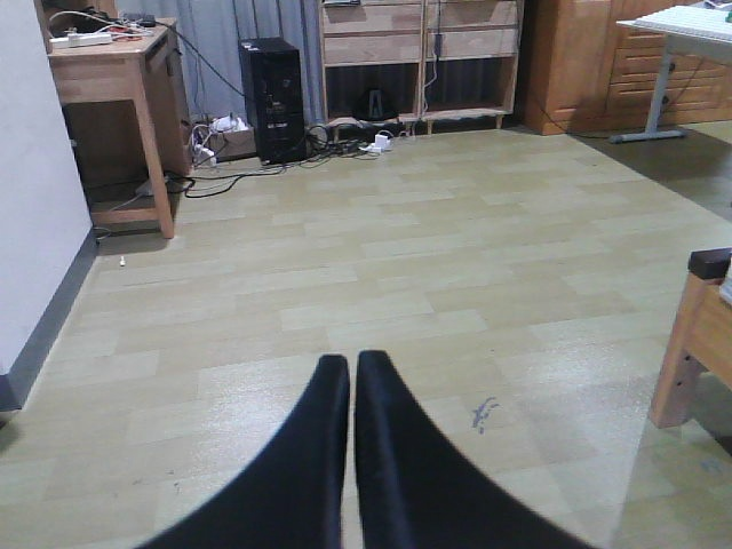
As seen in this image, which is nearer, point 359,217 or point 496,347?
point 496,347

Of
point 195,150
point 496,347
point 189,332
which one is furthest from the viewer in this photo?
point 195,150

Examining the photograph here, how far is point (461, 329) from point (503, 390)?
272mm

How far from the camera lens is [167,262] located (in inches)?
82.81

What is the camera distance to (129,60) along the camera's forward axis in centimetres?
196.4

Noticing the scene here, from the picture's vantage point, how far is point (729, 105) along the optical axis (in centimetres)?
348.0

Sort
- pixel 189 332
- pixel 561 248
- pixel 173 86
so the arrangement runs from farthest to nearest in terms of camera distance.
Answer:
pixel 173 86, pixel 561 248, pixel 189 332

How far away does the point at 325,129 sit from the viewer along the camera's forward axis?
3558 millimetres

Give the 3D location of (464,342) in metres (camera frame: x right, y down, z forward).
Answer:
(0.321, 0.261, 1.618)

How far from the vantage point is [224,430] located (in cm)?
134.3

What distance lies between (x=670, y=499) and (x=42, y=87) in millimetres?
2023

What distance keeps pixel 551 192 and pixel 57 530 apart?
226.4 cm

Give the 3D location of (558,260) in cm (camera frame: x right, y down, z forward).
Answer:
(73.9, 3.2, 203.6)

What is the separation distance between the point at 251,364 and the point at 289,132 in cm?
175.0

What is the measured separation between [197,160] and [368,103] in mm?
1065

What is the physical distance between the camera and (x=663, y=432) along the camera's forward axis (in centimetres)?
129.5

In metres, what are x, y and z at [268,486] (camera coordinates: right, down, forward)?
(-0.011, 0.029, 0.071)

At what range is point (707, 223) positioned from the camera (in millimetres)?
2271

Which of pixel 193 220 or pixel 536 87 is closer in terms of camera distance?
pixel 193 220

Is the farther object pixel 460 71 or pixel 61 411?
pixel 460 71

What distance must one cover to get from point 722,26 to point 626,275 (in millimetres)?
1296

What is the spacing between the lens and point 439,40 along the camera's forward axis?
3230 mm

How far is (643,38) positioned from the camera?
10.489 ft
